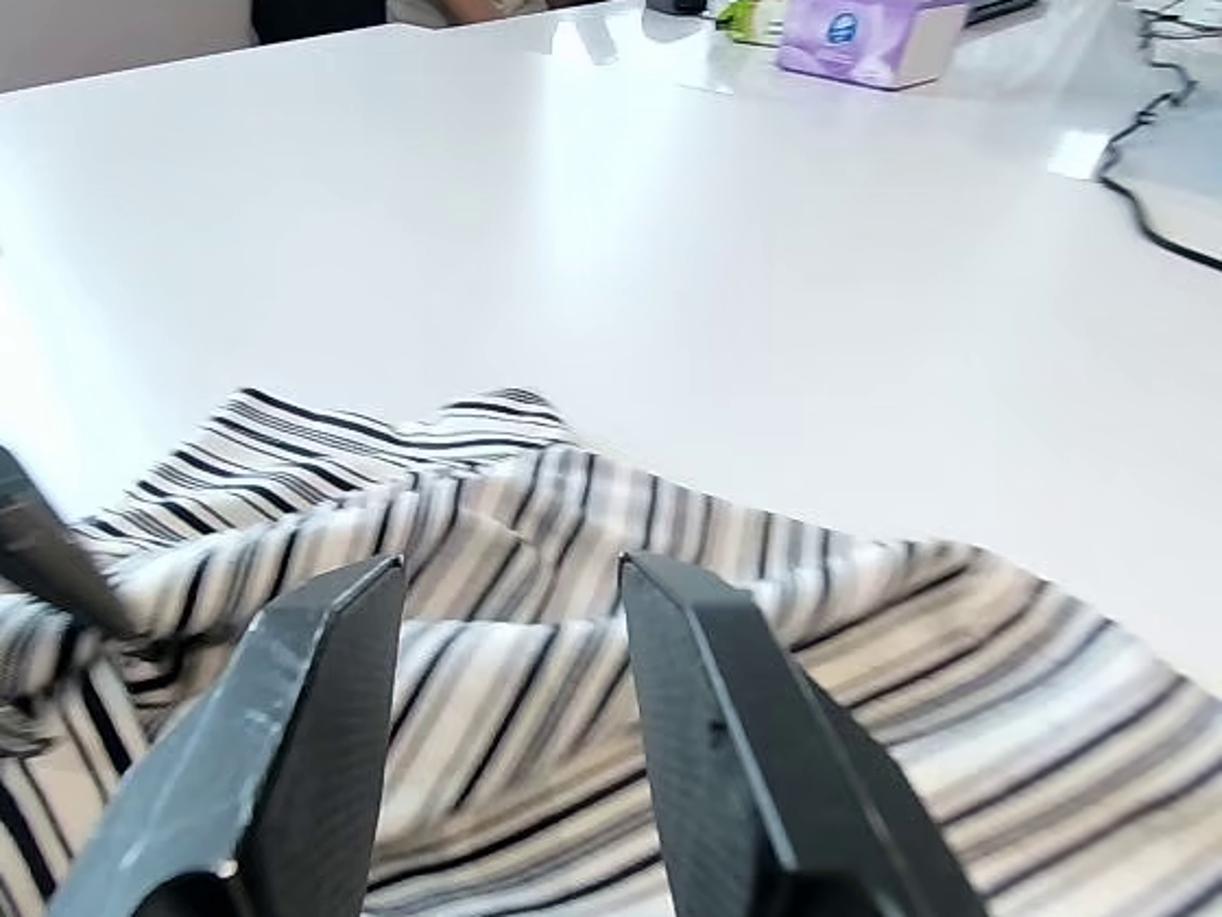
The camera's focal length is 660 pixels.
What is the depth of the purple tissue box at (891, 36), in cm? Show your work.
Real span ≈ 15.2 cm
Edge pixels: (784, 26), (954, 43)
Apparent span = √((954 − 784)² + (43 − 26)²) = 171 px
Distance from the camera = focal length × real span / apparent span = 660 × 15.2 / 171 = 58.7 cm
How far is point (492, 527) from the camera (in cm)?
19.8
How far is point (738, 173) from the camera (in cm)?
45.4
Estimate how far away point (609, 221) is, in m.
0.399
